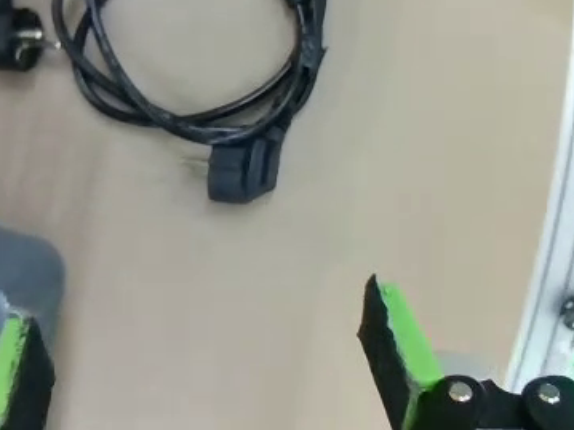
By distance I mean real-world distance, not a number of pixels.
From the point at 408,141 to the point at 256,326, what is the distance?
0.481 ft

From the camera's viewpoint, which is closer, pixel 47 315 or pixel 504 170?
pixel 47 315

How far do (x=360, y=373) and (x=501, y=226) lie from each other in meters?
0.131

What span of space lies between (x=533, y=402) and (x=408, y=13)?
0.292 metres

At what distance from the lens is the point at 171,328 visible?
34.7 centimetres

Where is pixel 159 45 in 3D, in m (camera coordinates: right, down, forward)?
(-0.074, -0.100, 0.325)

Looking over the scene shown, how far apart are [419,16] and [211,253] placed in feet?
0.638

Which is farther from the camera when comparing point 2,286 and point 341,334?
point 341,334

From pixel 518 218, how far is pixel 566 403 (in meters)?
0.290

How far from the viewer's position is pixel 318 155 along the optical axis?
0.345m

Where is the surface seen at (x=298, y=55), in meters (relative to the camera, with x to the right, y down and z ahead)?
(0.007, -0.091, 0.324)

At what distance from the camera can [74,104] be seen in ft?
1.060

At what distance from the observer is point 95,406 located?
1.144ft

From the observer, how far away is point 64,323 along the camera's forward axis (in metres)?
0.339

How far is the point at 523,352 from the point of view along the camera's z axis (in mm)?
534

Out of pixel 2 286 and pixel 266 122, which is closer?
pixel 2 286

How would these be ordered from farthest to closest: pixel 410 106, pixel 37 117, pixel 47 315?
1. pixel 410 106
2. pixel 37 117
3. pixel 47 315

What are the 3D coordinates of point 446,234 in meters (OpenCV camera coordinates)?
(0.102, 0.013, 0.361)

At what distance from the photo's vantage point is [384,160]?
1.149 ft

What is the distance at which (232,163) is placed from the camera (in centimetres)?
30.9

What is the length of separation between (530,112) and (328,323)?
0.622 ft

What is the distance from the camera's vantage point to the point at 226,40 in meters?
0.330

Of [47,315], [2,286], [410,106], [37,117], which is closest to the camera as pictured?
[2,286]
